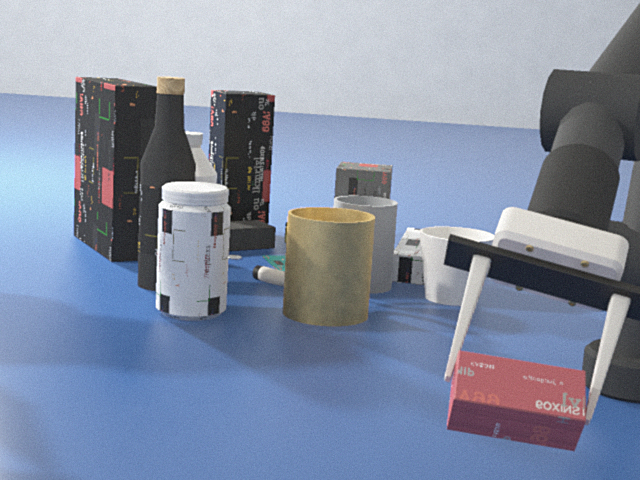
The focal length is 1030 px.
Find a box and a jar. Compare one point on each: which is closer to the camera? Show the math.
Box: pixel (517, 400), depth ≈ 55.3 cm
Jar: pixel (193, 250), depth ≈ 100.3 cm
Compare the depths: 55.3 < 100.3
Answer: box
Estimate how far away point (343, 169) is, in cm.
123.5
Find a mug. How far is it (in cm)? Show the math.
Position in the image: (328, 266)
Edges: (285, 264), (370, 269)
Span in pixels = sqrt((370 - 285)^2 + (269 - 264)^2) = 85 px
Physical span ≈ 8.7 cm
Depth = focal length * physical span / span in pixels = 1030 * 8.7 / 85 = 105.4 cm
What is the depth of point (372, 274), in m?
1.17
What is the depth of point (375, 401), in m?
0.83
